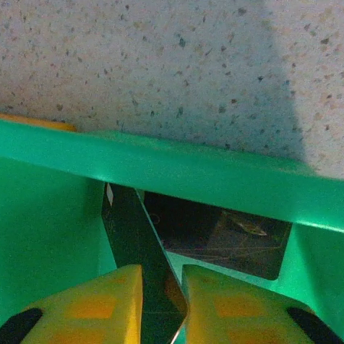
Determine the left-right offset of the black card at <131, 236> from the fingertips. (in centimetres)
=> 1.3 centimetres left
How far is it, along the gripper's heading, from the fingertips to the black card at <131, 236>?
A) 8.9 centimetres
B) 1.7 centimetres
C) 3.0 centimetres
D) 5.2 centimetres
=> C) 3.0 centimetres
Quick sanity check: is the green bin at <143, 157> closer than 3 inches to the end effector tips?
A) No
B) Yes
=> B) Yes
